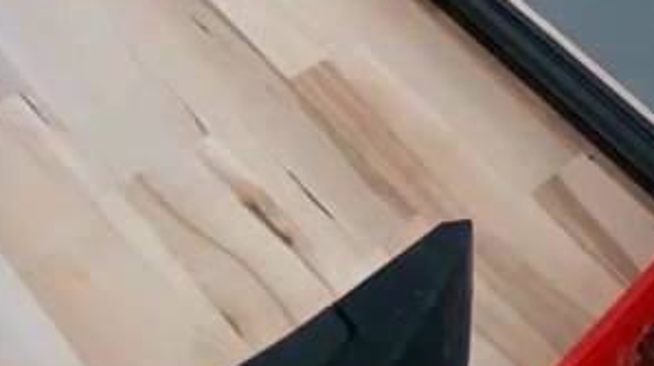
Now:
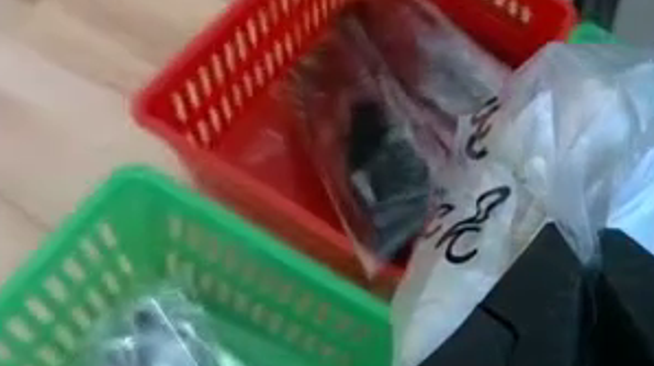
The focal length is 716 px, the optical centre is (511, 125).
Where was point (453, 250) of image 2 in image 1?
out of view
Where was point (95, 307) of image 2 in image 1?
out of view
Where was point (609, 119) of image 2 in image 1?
out of view
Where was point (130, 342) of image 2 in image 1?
out of view
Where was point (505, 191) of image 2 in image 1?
out of view
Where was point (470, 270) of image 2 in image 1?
out of view
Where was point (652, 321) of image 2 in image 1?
on the gripper
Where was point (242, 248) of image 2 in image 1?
out of view
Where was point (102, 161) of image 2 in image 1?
out of view
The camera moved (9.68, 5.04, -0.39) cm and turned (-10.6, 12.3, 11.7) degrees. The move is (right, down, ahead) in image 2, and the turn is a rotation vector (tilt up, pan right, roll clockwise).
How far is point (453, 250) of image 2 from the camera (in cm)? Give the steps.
Same point in image 1: out of view, so can't triangulate
Depth by eye ≈ 11.9 cm
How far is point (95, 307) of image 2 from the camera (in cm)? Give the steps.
Same point in image 1: out of view, so can't triangulate
Depth by eye ≈ 23.3 cm
